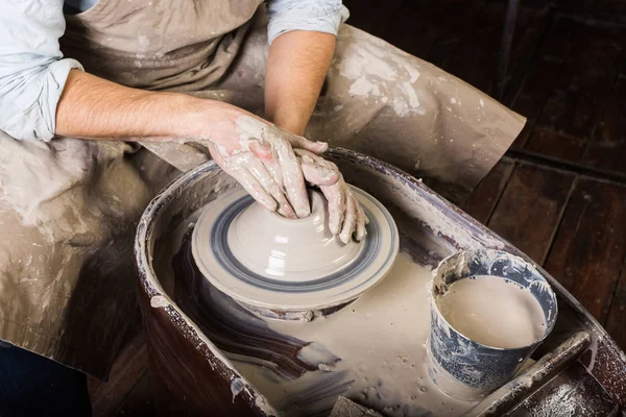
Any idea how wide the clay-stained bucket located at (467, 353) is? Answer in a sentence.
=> Side to side, the width of the clay-stained bucket located at (467, 353) is about 0.15 meters.
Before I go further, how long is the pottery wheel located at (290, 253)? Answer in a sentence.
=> Taking its longest dimension, the pottery wheel located at (290, 253) measures about 0.29 meters.
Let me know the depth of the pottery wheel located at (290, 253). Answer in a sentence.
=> Relative to the camera, the pottery wheel located at (290, 253) sits at a depth of 1.44 meters.
